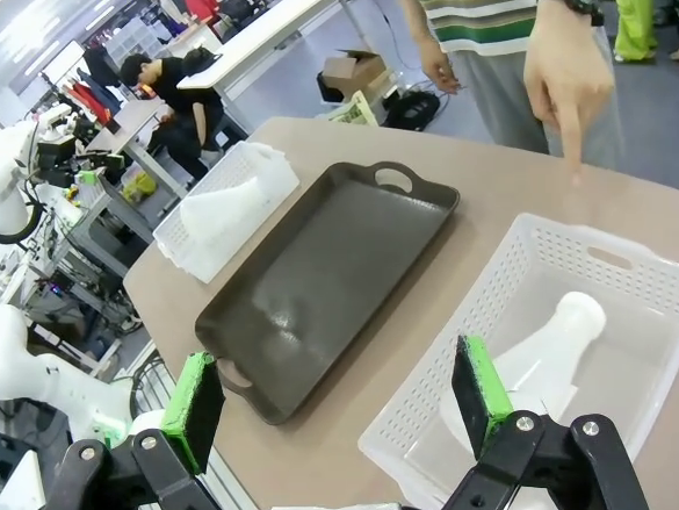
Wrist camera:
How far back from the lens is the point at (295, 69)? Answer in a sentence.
The estimated depth of the point at (295, 69) from the camera is 382 cm.
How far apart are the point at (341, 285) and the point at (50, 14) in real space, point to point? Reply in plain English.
Straight-line distance, the point at (341, 285) to the point at (50, 14): 588 cm.
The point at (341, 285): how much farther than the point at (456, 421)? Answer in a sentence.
The distance from the camera to the point at (341, 285) minus the distance to the point at (456, 421) comes out to 24 cm.
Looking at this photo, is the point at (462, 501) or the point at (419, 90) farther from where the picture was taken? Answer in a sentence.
Between the point at (462, 501) and the point at (419, 90), the object deeper in the scene is the point at (419, 90).
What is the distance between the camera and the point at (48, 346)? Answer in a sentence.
The distance from the camera to the point at (48, 346) is 238 cm.
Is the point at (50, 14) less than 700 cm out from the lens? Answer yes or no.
yes
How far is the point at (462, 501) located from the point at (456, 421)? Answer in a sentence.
The 3D distance between the point at (462, 501) and the point at (456, 421) comes to 31 cm.
